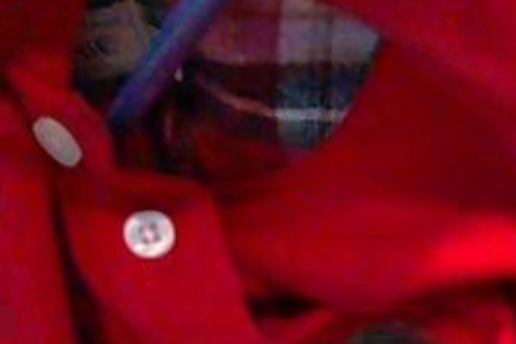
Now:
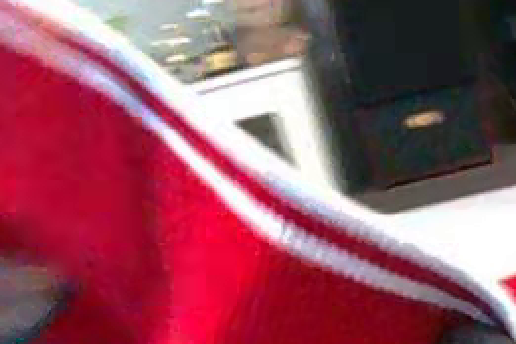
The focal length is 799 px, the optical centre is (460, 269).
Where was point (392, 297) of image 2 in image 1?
moved
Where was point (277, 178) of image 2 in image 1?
moved
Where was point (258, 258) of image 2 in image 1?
moved
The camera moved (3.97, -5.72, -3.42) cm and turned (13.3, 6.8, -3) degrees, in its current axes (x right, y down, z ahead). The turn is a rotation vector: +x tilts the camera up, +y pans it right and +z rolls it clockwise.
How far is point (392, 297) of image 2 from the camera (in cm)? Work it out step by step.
Same point in image 1: it moved, so can't triangulate
Estimated depth ~ 9.1 cm
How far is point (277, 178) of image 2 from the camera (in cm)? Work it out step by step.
Same point in image 1: it moved, so can't triangulate
Estimated depth ~ 8.8 cm
